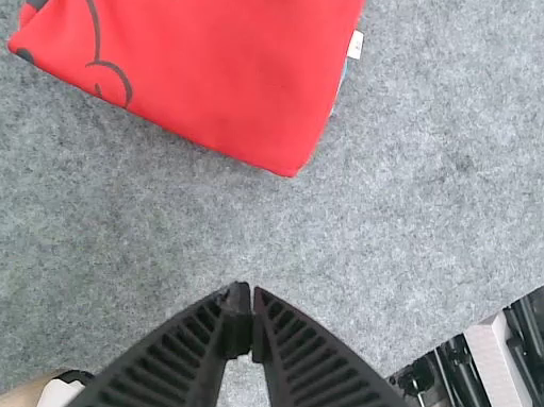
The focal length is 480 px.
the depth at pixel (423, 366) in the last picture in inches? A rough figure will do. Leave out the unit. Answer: 39
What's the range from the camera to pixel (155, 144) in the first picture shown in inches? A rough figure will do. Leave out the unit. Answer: 10
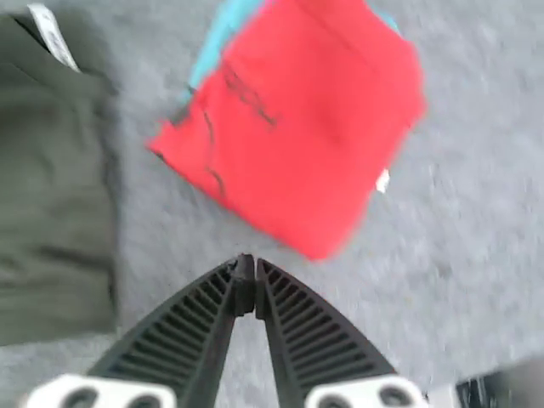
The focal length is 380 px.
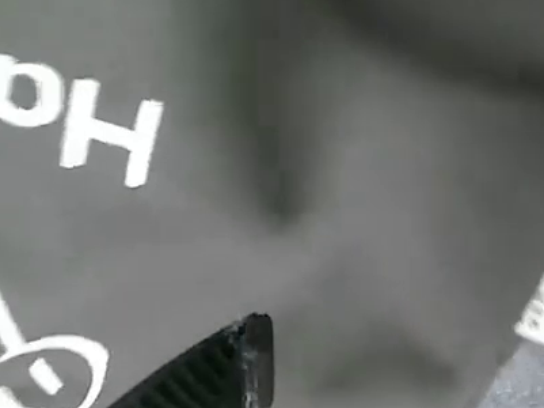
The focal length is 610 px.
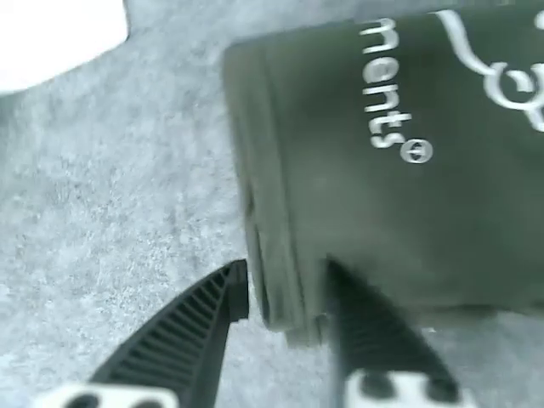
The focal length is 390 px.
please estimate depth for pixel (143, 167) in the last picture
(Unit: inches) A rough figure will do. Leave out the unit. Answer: 7
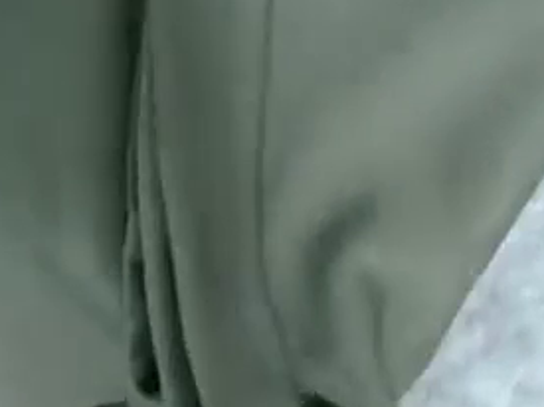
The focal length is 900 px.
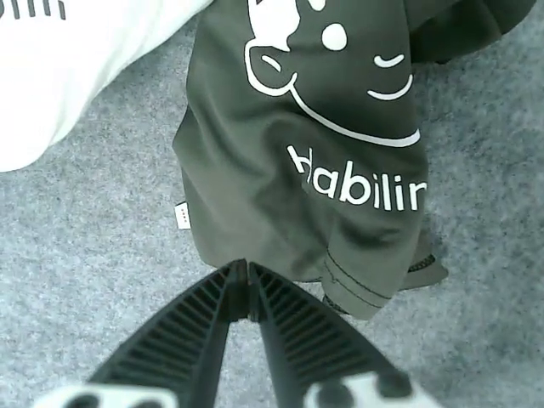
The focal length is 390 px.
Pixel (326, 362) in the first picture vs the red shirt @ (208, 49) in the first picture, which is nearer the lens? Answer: pixel (326, 362) in the first picture
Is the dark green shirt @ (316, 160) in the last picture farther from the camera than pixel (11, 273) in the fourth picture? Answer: Nope.
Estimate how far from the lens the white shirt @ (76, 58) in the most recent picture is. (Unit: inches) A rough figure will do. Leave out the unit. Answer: 5
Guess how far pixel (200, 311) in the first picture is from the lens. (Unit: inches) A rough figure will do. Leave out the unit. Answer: 5
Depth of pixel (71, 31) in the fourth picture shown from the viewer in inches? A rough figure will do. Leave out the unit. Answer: 6
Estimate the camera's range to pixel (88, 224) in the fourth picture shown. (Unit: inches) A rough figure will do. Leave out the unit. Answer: 7
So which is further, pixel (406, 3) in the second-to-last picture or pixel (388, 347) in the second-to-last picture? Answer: pixel (388, 347) in the second-to-last picture
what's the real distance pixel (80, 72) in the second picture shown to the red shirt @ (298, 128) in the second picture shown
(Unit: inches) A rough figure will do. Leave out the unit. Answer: 6
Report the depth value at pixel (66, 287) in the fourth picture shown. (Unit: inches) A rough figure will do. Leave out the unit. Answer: 7
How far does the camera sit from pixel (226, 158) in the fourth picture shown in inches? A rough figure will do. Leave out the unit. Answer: 7
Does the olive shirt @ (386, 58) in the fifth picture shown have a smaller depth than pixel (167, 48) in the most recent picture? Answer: Yep.
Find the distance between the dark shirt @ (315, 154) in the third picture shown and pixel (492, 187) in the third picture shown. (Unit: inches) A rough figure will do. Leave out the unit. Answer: 2
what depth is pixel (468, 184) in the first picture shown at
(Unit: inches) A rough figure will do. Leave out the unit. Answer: 12
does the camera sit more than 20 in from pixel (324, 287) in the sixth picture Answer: Nope.
